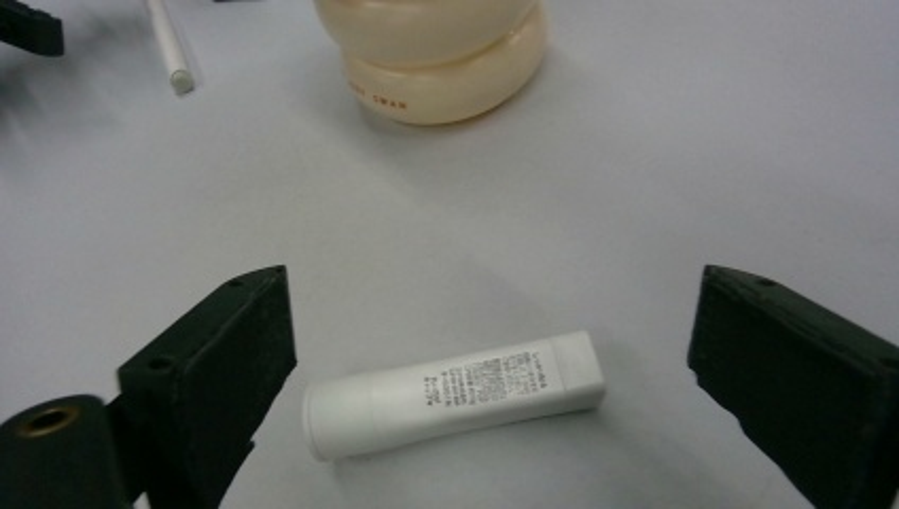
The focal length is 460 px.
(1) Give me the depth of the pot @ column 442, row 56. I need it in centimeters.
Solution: 18.5
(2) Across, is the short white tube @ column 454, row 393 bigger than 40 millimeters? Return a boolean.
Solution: false
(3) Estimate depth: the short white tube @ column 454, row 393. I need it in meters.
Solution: 0.136
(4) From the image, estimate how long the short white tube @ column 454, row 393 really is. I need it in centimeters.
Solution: 8.8
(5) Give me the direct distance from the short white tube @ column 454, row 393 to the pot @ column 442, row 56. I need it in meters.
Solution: 0.131
